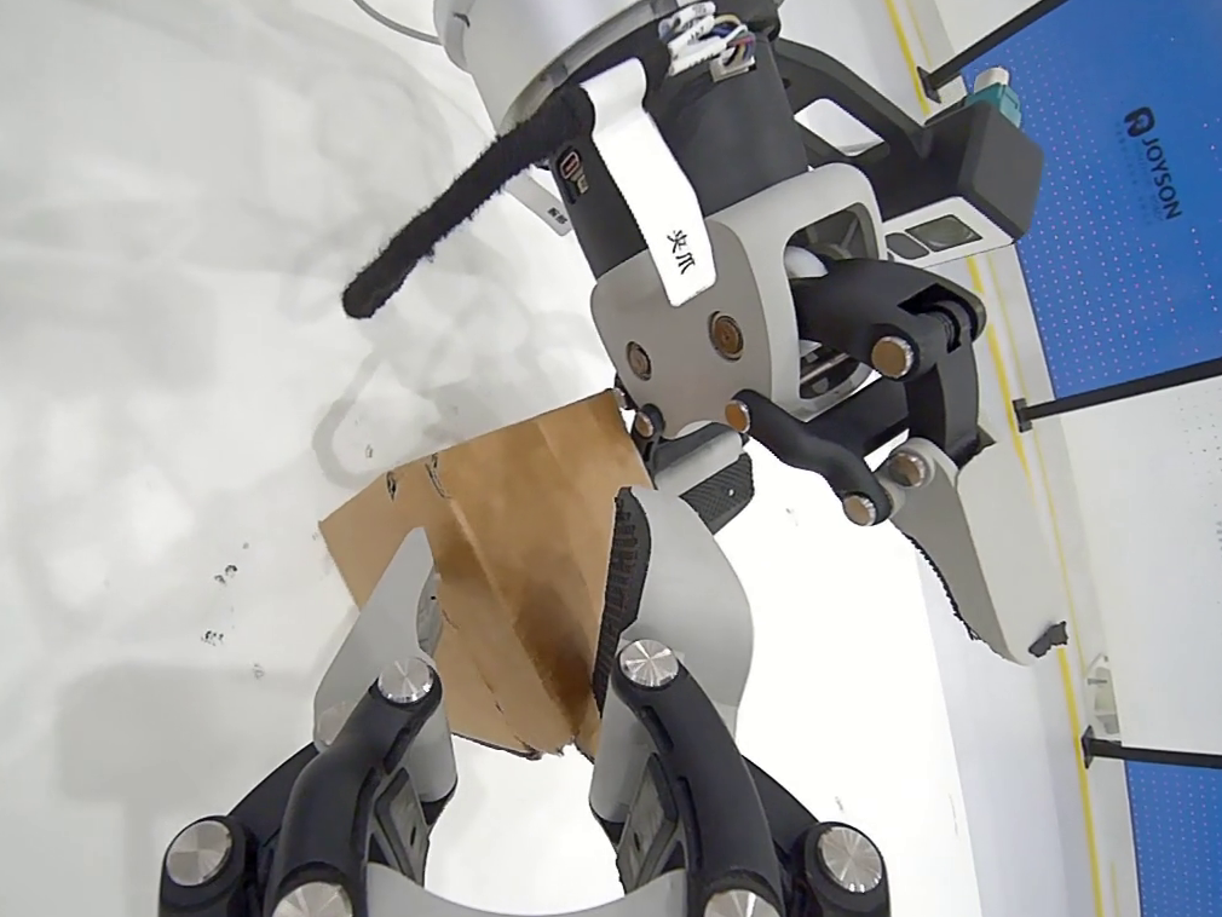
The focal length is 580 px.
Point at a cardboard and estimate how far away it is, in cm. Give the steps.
Location: (514, 508)
Opposite edges: (462, 444), (572, 740)
Apparent size = √((572 − 462)² + (740 − 444)²) = 316 px
Real size ≈ 7.7 cm
Depth = focal length × real size / apparent size = 580 × 7.7 / 316 = 14.1 cm
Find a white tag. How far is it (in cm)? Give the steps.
Location: (664, 207)
Opposite edges: (604, 72), (697, 294)
Apparent size = √((697 − 604)² + (294 − 72)²) = 241 px
Real size ≈ 3.6 cm
Depth = focal length × real size / apparent size = 580 × 3.6 / 241 = 8.7 cm
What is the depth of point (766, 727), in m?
0.306
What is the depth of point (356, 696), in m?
0.090
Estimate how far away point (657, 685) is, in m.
0.085
